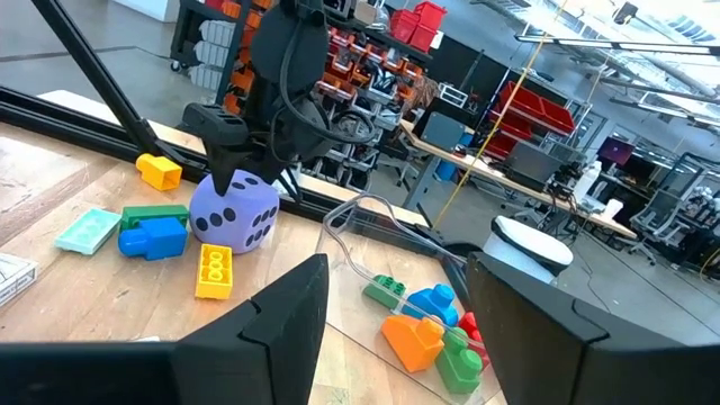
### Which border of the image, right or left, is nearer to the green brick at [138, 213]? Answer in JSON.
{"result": "left"}

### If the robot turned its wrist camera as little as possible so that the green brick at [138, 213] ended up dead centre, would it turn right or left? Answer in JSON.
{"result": "left"}

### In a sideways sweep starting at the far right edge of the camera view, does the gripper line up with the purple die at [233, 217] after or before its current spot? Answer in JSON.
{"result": "after"}

